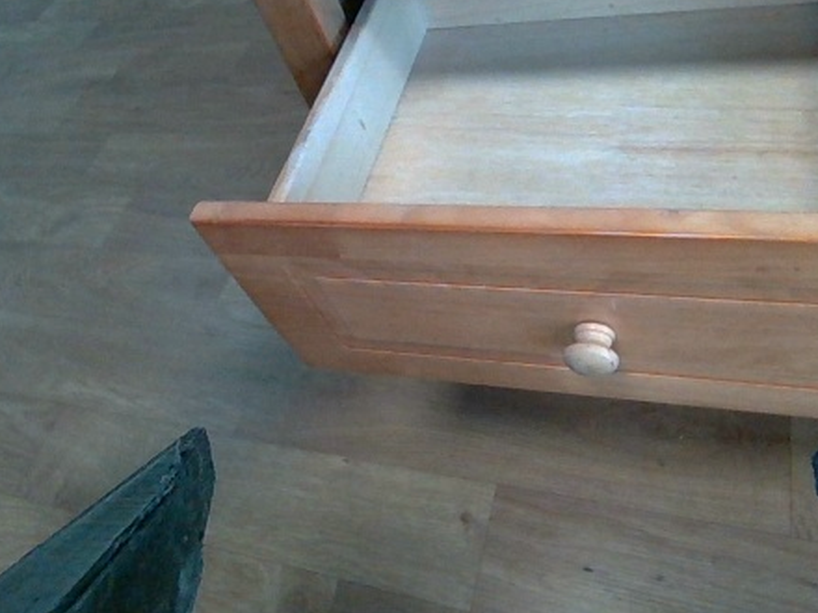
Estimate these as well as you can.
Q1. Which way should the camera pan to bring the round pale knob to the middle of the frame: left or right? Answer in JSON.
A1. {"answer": "right"}

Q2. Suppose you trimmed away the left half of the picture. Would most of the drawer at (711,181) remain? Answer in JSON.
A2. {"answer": "yes"}

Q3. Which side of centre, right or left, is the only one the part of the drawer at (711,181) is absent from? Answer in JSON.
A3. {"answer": "left"}

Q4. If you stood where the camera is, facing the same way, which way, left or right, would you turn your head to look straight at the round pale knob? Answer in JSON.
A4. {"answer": "right"}

